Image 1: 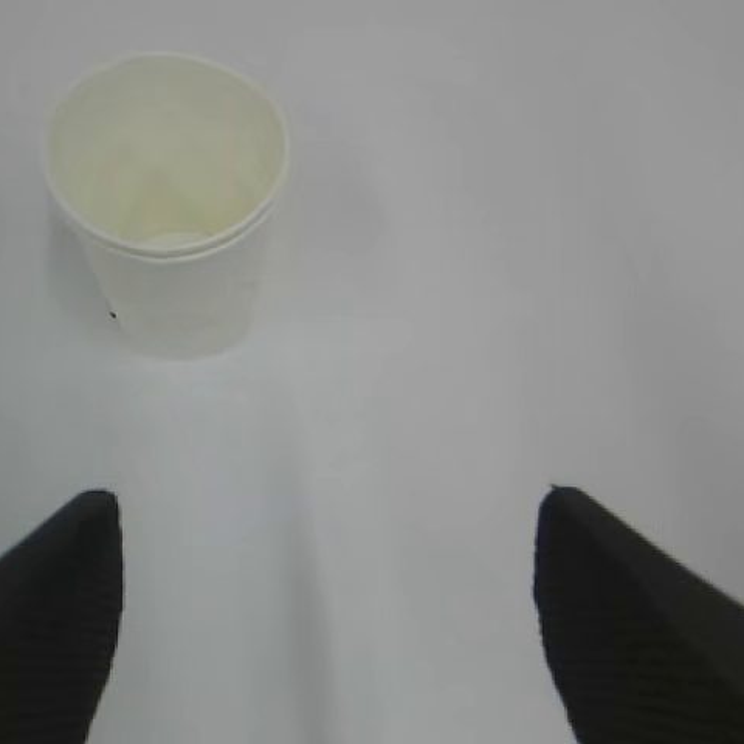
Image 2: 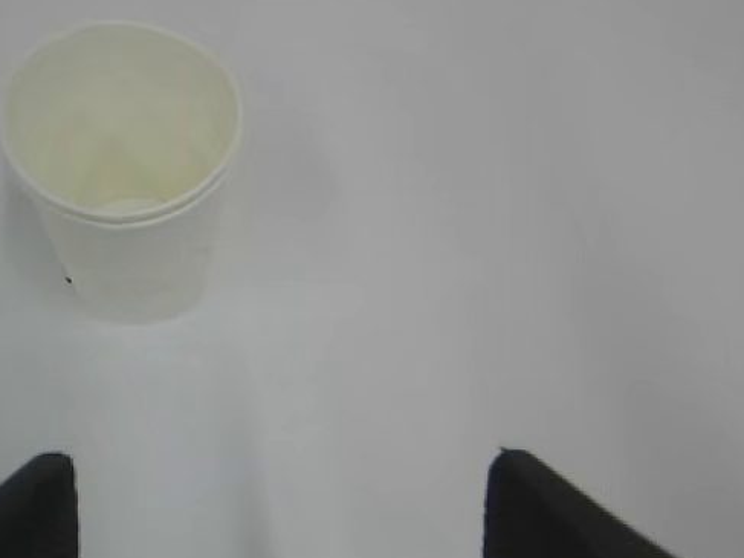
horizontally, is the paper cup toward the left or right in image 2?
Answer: left
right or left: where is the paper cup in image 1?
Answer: left
